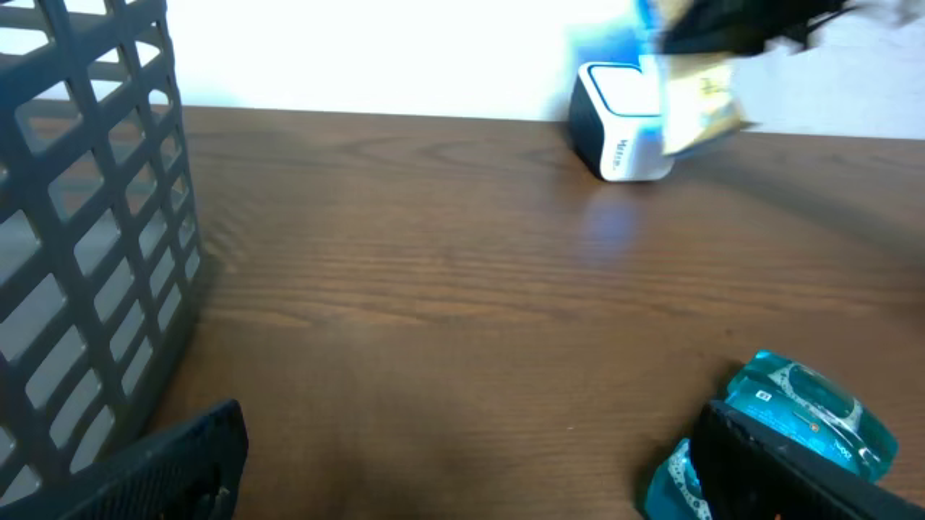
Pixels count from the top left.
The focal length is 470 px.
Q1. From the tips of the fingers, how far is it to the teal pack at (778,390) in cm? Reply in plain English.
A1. It's 18.6 cm.

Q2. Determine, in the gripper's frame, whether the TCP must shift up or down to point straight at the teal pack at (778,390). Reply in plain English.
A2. Move the gripper down.

